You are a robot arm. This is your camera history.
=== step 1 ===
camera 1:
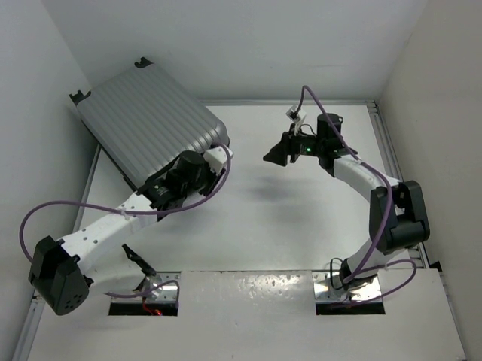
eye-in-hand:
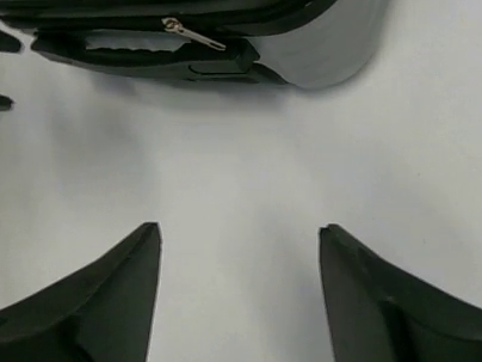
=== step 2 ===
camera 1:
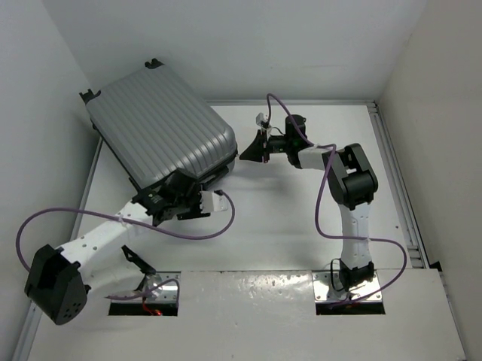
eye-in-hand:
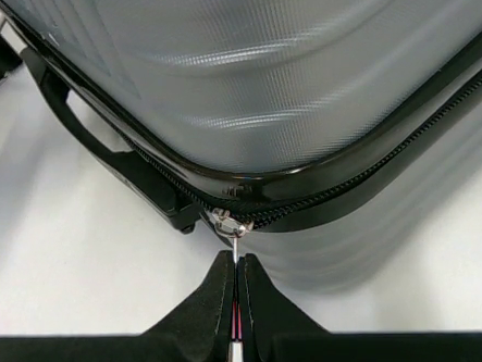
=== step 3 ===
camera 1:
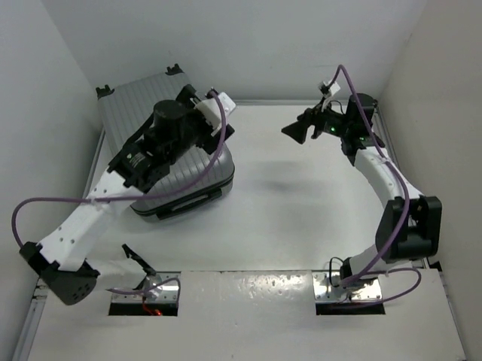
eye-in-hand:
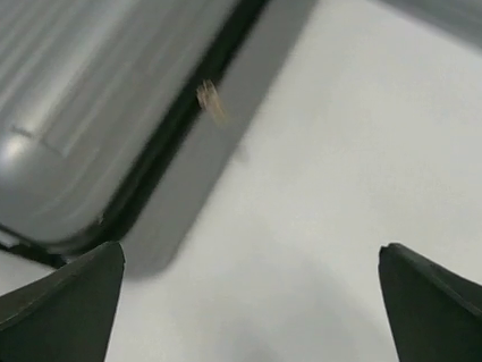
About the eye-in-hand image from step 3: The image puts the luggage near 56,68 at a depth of 30.7cm.
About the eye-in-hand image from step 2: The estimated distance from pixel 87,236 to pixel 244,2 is 26.4cm.
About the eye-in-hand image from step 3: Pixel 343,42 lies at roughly 53.4cm from the camera.
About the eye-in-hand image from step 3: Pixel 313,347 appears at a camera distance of 37.2cm.
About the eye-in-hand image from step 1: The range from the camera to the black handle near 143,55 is 33.5cm.
